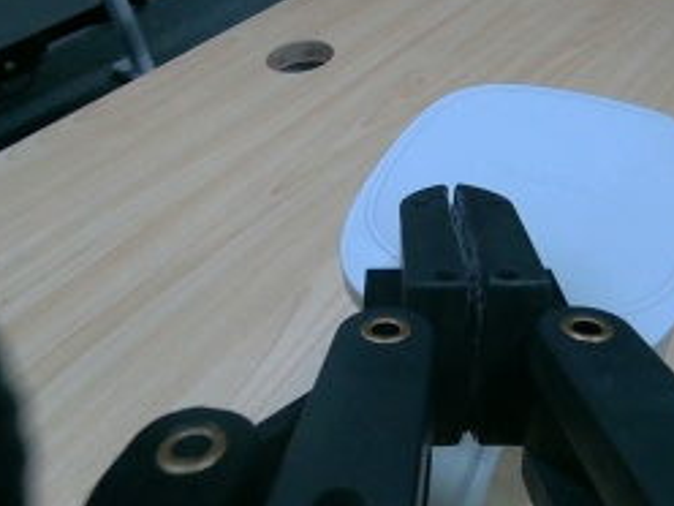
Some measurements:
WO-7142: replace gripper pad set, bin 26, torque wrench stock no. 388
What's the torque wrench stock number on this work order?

The torque wrench stock number is 388.

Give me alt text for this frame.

Black two-jaw gripper in front of a pale rounded board on a light wood-grain table.

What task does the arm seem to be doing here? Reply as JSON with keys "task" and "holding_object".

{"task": "unclear, closed gripper positioned over or near a flat white board", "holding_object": false}

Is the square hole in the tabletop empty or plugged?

The hole is round, not square; it looks open.

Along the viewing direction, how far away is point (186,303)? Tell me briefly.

About 27.9cm from the camera.

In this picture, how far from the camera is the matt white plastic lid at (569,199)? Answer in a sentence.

That's 11.7cm.

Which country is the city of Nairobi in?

Kenya

